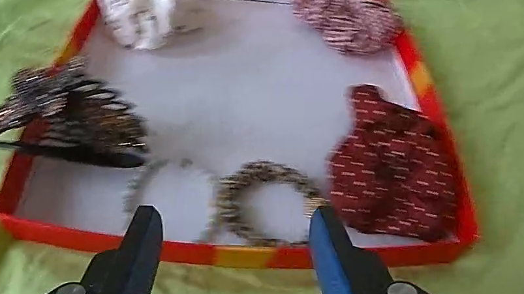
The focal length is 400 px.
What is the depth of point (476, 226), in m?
0.185
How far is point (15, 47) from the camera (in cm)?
30.8
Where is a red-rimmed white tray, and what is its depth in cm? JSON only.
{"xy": [241, 254], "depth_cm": 18.5}
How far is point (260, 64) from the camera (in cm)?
30.5
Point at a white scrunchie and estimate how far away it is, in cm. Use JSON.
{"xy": [140, 13], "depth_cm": 28.8}
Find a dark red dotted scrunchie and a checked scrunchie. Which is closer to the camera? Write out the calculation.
Dark red dotted scrunchie: at (398, 163), depth ≈ 21.2 cm
Checked scrunchie: at (346, 13), depth ≈ 31.5 cm
Compare the depths: 21.2 < 31.5
Closer: dark red dotted scrunchie
